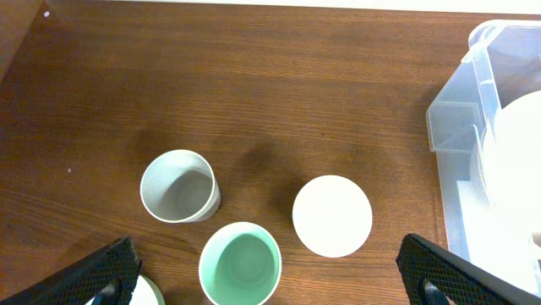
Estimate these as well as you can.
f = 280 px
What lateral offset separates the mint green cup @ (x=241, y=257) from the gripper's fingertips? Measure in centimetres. left: 4
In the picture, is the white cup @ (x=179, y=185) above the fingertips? yes
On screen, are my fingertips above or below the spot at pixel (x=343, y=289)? above
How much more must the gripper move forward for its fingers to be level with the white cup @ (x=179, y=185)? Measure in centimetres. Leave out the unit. 23
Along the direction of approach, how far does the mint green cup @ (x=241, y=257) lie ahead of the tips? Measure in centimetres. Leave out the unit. 17
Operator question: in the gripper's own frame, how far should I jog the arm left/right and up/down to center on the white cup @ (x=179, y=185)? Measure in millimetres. left: 118, down: 121
